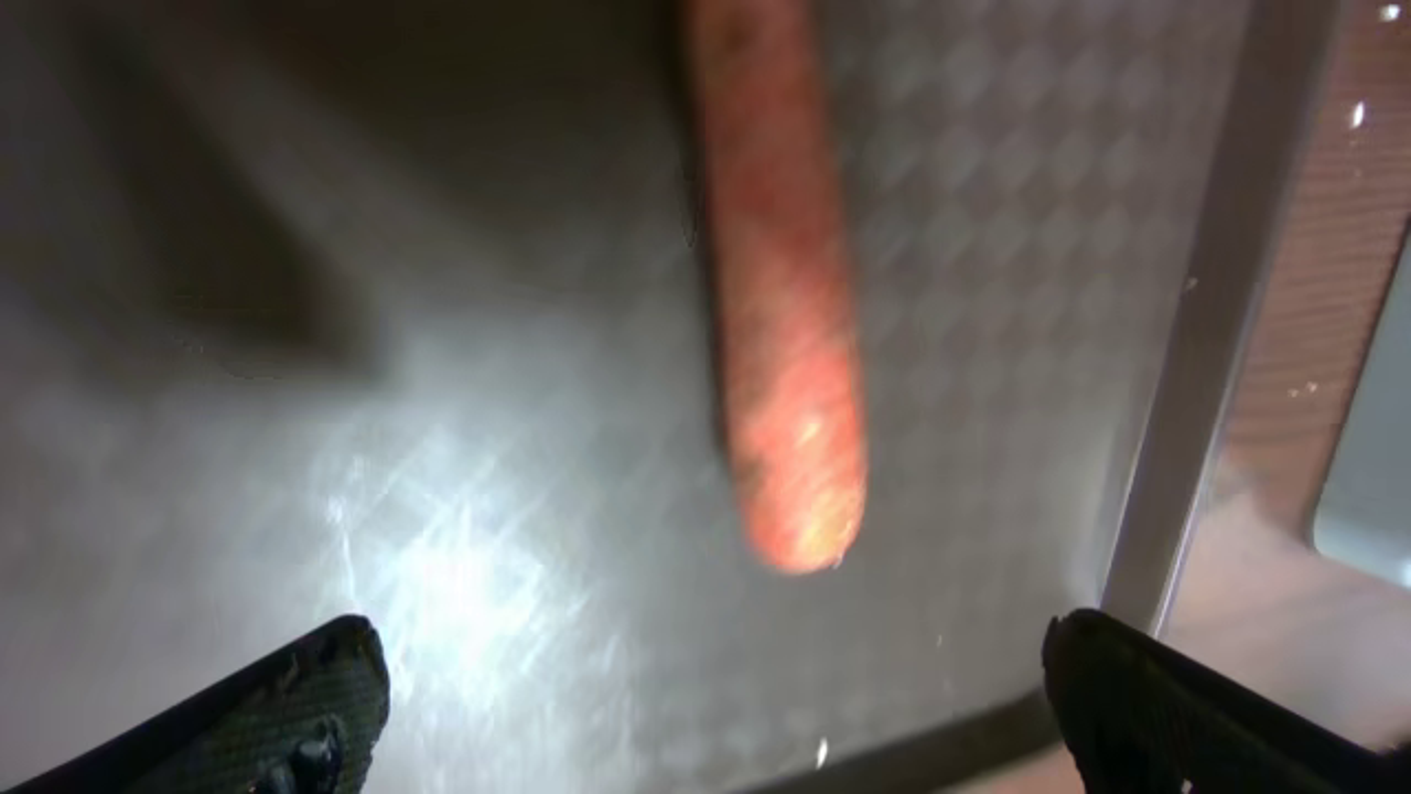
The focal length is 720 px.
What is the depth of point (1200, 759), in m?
0.068
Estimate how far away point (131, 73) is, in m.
0.104
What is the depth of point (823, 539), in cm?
14.7
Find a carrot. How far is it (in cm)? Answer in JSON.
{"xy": [790, 367], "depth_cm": 13.4}
